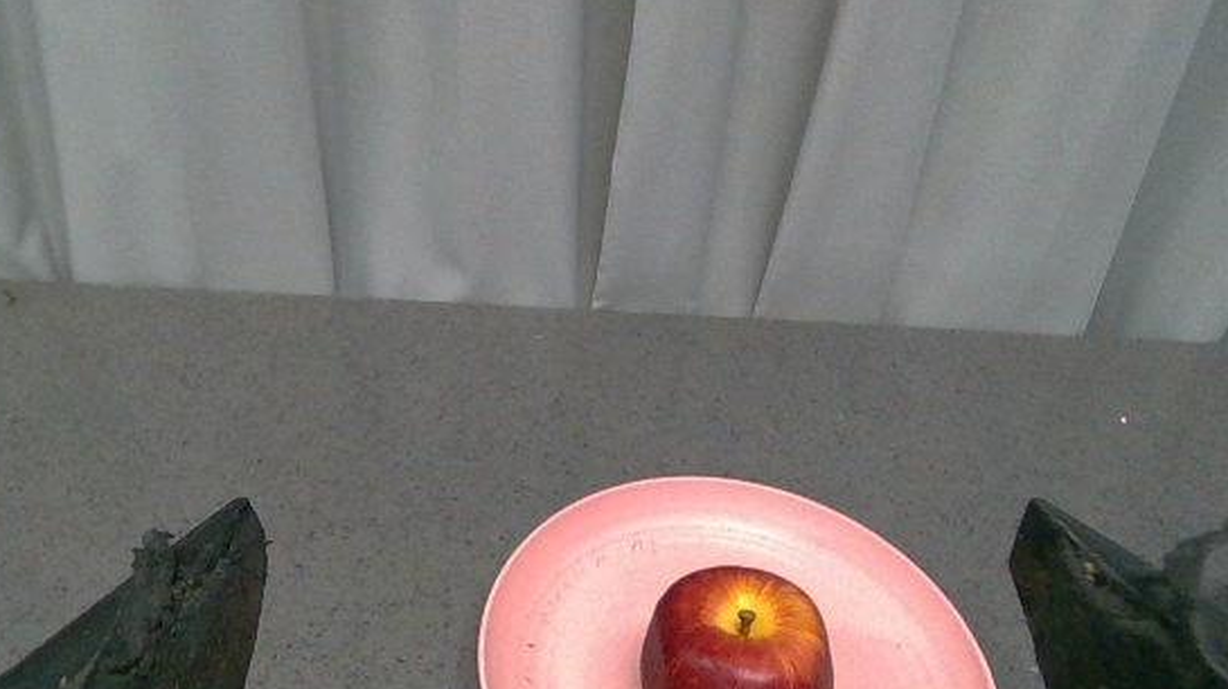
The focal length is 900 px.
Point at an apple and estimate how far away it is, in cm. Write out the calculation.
Position in the image: (735, 667)
Edges: (641, 672), (832, 672)
Span in the image = 832 - 641 = 191 px
True span ≈ 7.4 cm
Depth = focal length × true span / span in the image = 900 × 7.4 / 191 = 34.9 cm
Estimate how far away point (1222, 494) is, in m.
0.56
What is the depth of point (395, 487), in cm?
52.4
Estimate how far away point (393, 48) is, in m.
0.61
